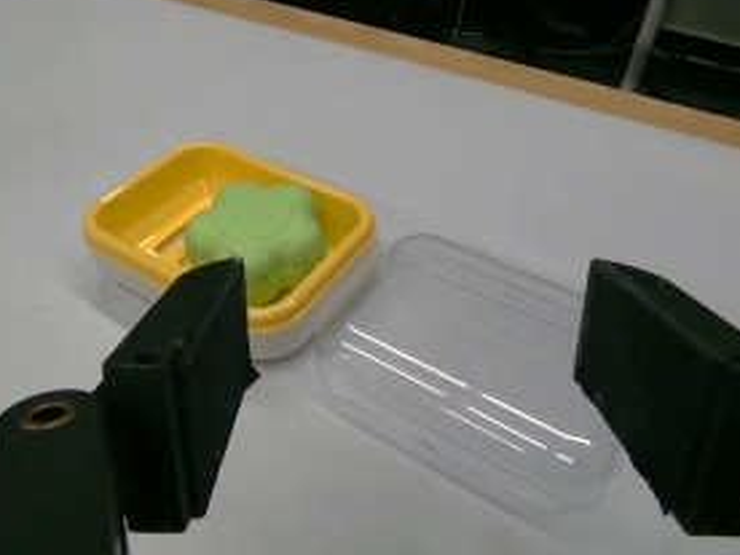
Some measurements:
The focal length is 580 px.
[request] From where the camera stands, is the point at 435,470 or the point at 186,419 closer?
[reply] the point at 186,419
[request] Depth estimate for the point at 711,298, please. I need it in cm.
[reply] 29.1 centimetres
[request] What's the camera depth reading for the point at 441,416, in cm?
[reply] 24.5 centimetres
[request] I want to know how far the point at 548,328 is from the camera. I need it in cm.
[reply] 27.7 centimetres
